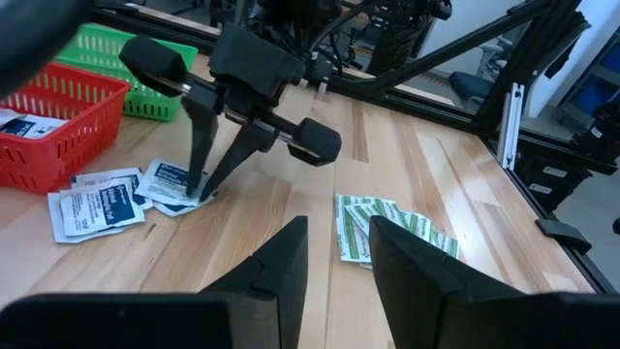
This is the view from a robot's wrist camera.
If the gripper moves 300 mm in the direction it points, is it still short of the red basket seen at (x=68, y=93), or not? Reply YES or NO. NO.
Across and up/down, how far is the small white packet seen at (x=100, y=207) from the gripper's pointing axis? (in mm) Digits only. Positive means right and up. [-168, -45]
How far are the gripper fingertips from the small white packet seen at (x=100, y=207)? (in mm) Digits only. 207
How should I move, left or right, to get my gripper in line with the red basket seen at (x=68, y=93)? left
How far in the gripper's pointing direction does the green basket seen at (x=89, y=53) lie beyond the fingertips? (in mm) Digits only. 306
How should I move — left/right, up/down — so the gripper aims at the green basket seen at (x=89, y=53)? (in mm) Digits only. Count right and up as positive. [-280, 68]
